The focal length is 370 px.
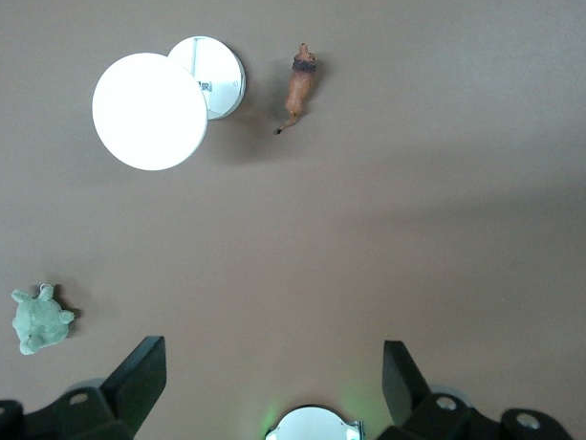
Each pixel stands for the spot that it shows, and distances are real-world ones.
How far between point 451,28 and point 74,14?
1.875ft

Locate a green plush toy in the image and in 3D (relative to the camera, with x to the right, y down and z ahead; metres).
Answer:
(40, 319), at (-0.446, 0.176, 0.654)

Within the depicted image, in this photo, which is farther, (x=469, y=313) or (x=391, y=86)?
(x=469, y=313)

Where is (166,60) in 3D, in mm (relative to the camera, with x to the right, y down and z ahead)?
(-127, -160, 374)

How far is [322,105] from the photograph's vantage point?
0.584m

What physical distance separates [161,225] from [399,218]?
0.408m

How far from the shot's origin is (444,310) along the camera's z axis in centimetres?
66.0

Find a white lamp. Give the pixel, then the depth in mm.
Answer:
[149, 112], 380 mm

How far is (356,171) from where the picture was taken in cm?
60.6

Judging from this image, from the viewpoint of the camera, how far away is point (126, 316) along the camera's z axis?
69.2 centimetres

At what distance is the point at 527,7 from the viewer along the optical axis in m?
0.536

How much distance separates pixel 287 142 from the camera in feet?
1.967

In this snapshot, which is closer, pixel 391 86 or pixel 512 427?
pixel 512 427

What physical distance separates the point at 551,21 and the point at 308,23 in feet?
1.177

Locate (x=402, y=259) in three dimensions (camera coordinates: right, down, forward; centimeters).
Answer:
(19.1, 6.9, 64.0)

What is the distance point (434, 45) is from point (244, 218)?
404 mm

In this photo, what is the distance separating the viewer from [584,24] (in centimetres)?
53.9

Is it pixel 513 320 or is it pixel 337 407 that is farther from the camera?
pixel 337 407

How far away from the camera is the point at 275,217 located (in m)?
0.632
